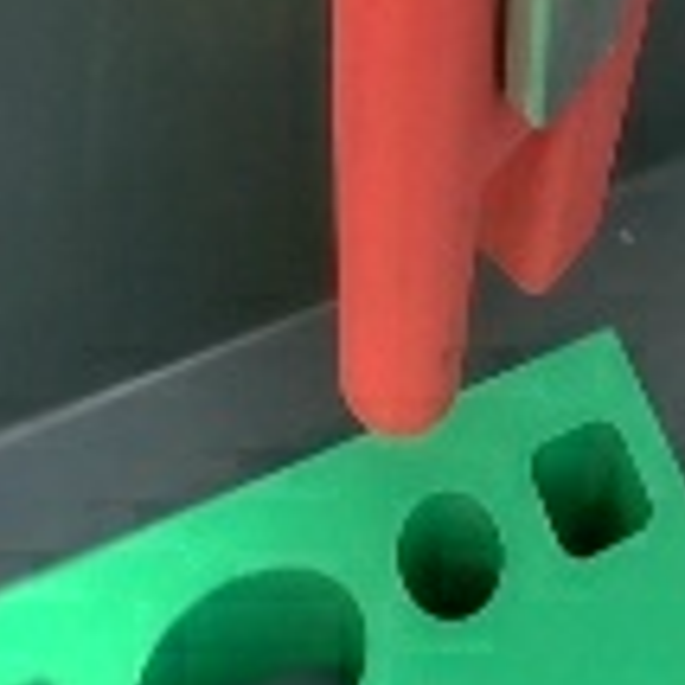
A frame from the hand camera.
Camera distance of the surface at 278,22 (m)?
0.300m.
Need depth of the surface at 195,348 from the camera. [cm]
34.4cm.
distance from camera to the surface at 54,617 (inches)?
10.0in.
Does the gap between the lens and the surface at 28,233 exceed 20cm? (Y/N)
Y.
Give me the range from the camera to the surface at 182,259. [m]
0.327m.
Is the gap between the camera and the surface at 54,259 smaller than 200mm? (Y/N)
N.
